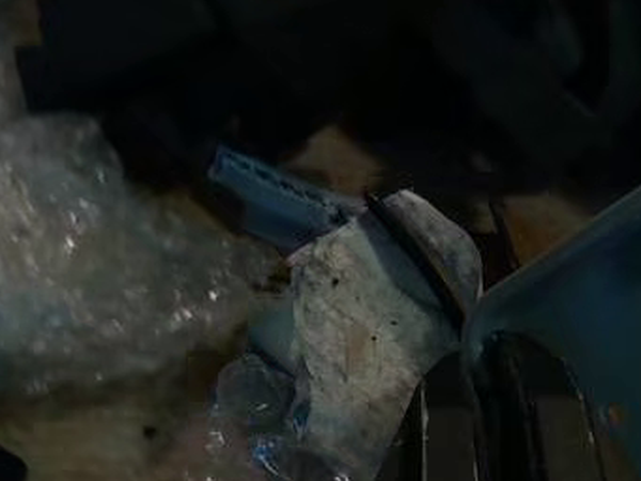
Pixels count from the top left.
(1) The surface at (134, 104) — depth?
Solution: Approximately 195 millimetres
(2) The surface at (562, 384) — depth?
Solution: Approximately 88 millimetres
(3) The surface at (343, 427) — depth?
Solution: Approximately 121 millimetres
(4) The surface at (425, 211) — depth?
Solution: Approximately 138 millimetres
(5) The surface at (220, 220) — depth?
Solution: Approximately 216 millimetres
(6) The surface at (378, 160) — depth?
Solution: Approximately 252 millimetres
